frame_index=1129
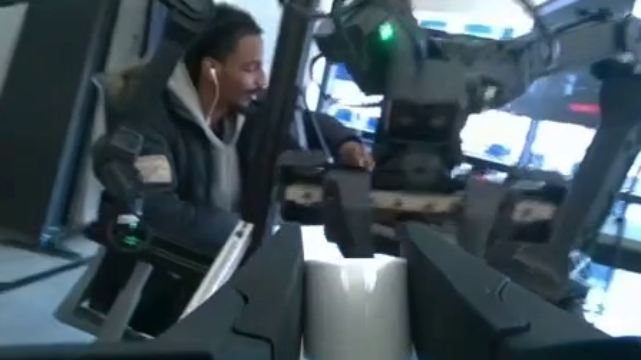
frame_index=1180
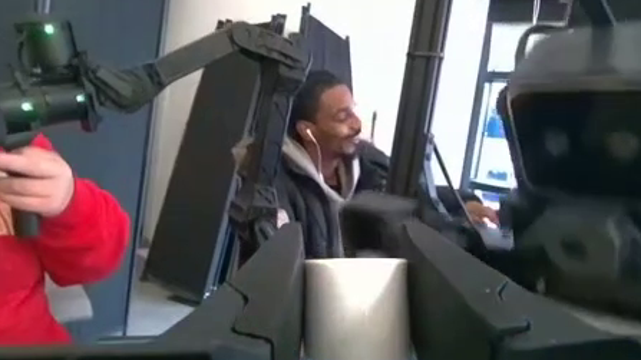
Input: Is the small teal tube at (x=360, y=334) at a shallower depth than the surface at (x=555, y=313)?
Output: nope
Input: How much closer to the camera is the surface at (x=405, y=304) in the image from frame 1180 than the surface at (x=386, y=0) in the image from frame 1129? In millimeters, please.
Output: 237
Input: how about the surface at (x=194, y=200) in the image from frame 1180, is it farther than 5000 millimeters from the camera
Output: nope
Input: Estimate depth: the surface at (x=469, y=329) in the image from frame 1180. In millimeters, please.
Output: 67
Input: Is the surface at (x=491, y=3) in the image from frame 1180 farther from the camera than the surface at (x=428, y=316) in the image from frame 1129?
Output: yep
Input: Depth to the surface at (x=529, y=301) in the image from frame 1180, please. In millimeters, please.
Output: 69
